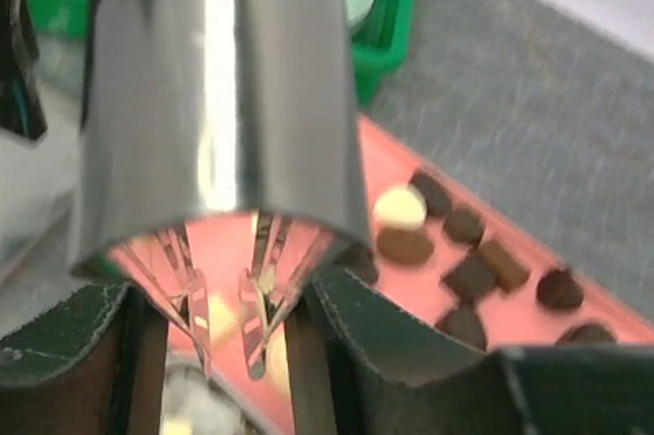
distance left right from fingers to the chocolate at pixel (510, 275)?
17.7 centimetres right, approximately.
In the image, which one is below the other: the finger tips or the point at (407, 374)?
The point at (407, 374) appears below the finger tips in the image.
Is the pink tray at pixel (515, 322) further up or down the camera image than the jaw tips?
In the camera image, the pink tray at pixel (515, 322) appears further down.
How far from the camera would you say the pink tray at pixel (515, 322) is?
Its depth is about 39.6 centimetres.
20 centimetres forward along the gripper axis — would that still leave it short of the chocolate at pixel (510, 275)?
no
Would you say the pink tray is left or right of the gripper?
The pink tray? right.
